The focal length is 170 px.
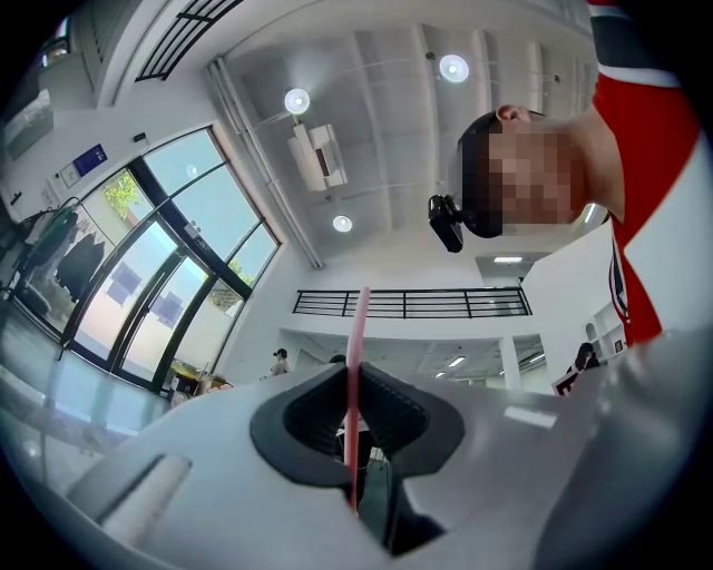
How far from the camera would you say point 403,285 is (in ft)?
14.578

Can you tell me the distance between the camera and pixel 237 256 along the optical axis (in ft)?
11.010

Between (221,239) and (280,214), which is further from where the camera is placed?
(280,214)

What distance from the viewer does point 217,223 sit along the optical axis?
2.791m

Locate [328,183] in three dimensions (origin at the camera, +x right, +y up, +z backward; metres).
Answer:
(-0.681, 2.488, -3.823)

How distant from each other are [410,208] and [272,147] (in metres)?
4.390

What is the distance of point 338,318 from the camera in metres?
4.117

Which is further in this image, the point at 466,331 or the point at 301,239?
the point at 301,239

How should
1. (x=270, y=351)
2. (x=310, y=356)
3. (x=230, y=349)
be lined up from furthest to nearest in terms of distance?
(x=310, y=356)
(x=270, y=351)
(x=230, y=349)

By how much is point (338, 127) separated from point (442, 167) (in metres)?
3.023

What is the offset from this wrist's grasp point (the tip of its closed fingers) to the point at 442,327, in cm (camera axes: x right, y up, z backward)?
(187.9, -93.2, -321.8)

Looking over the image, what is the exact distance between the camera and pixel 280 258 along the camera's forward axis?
4.393 metres

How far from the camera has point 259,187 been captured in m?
3.372

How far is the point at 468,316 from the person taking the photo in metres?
3.425

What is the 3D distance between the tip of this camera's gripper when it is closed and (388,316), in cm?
400.7

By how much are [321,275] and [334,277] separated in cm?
52.1

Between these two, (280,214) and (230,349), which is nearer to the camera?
(230,349)

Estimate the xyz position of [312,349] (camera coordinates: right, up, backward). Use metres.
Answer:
(-1.552, -2.422, -5.756)

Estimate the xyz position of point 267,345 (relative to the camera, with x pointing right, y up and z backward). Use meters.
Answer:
(-2.212, -1.609, -3.836)

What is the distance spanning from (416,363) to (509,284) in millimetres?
4740

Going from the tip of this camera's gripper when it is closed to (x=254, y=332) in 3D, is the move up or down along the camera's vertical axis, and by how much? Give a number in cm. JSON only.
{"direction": "down", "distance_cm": 111.0}

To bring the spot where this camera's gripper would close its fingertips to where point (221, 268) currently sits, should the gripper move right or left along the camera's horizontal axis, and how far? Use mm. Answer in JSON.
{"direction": "left", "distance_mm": 2706}

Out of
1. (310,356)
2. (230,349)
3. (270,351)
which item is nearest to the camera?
(230,349)

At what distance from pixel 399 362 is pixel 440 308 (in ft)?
11.193

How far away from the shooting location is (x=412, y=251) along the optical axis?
16.913 ft

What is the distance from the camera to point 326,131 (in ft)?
9.276

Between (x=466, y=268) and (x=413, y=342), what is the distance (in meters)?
2.742
